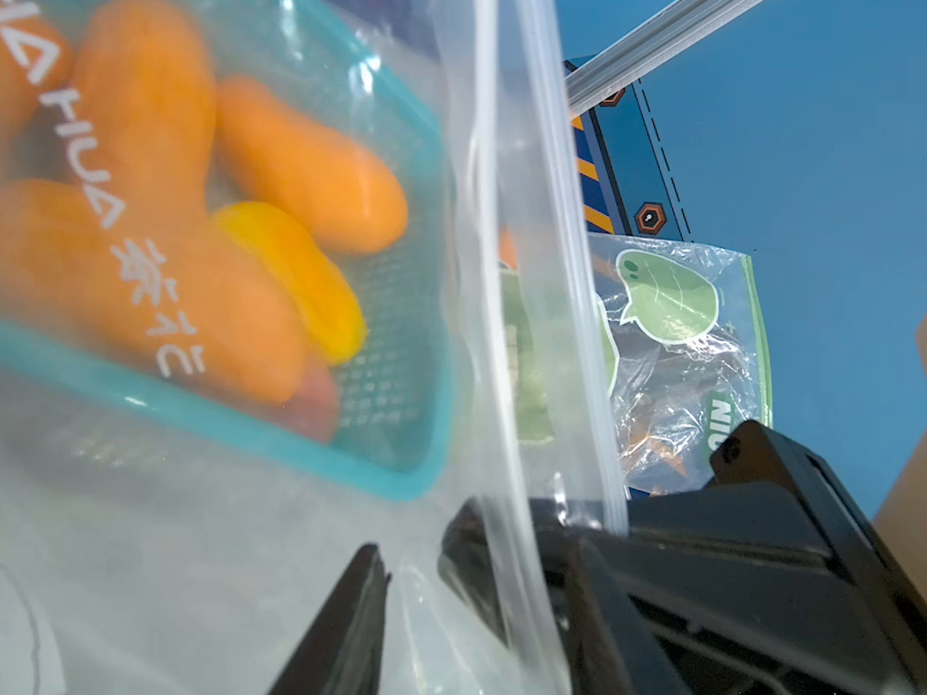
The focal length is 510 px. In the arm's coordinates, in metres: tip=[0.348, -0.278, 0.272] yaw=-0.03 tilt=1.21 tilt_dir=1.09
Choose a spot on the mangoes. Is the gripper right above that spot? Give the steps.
Mangoes: pixel (135, 96)
Going straight down, the gripper lands at: (71, 590)
Offset right in the image: about -0.060 m (measured in the arm's xy plane; from this camera angle, the point appears right of the landing spot)
Offset up in the image: about 0.211 m
Image right, in the arm's axes = (cos(yaw), sin(yaw)) = (cos(-0.03), sin(-0.03)) = (1.000, -0.030)
Image up, in the arm's axes = (-sin(yaw), cos(yaw)) = (0.030, 1.000)
Move = offset right * image right + offset up * image up = -0.060 * (1.000, -0.030) + 0.211 * (0.030, 1.000) = (-0.054, 0.213) m
New position = tip + move = (0.348, -0.278) + (-0.054, 0.213) = (0.294, -0.065) m
Length of the move = sqrt((-0.054)^2 + 0.213^2) = 0.220 m
Lined up (within 0.02 m)? 0.220 >= 0.02, so no
